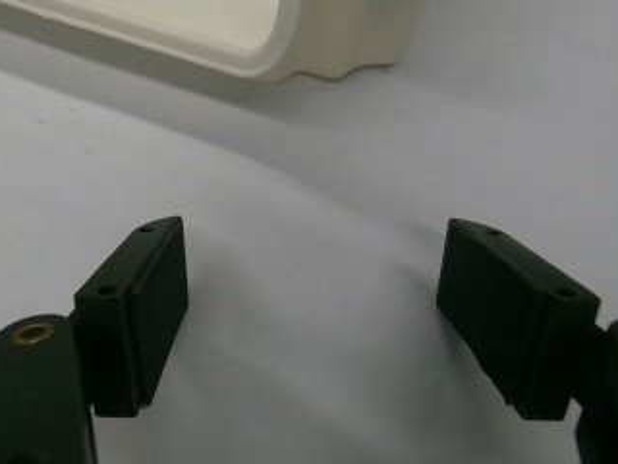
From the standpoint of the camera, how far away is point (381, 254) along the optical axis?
11.1 centimetres

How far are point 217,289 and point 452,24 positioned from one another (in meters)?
0.134

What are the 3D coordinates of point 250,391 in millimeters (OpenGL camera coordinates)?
(-13, -35, -92)

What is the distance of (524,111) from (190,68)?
112 millimetres

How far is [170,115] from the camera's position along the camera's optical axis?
0.130 metres

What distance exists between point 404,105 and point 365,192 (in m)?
0.038

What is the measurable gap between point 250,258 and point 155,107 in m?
0.063

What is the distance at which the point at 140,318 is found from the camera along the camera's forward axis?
0.064m

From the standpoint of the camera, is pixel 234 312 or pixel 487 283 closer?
pixel 487 283

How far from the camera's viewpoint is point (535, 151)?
134 millimetres

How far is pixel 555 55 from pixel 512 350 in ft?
0.434

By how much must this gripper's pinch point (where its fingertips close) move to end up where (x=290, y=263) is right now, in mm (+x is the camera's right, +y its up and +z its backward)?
(-5, -2, 5)

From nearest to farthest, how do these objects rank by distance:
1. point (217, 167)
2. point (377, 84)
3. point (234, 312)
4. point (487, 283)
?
point (487, 283) → point (234, 312) → point (217, 167) → point (377, 84)

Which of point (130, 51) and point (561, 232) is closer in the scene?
point (561, 232)

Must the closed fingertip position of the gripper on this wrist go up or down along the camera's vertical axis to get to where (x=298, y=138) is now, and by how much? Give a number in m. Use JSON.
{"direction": "up", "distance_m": 0.035}

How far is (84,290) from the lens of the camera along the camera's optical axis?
61 millimetres

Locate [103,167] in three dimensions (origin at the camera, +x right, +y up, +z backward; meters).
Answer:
(-0.060, 0.019, -0.119)

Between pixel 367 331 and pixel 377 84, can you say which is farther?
pixel 377 84

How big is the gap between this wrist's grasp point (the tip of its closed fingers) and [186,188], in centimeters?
4.0

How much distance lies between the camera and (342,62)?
0.134 m

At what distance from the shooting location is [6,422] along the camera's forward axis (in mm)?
45

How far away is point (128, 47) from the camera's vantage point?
0.145 meters

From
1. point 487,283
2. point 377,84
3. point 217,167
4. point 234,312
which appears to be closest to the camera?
point 487,283

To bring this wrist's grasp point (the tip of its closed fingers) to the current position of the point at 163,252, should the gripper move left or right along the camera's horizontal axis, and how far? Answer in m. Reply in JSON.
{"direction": "left", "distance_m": 0.027}

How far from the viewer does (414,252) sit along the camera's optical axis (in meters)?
0.112

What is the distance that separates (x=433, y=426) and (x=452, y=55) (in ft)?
0.407

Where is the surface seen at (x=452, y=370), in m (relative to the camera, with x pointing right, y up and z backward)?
(0.033, -0.032, -0.098)
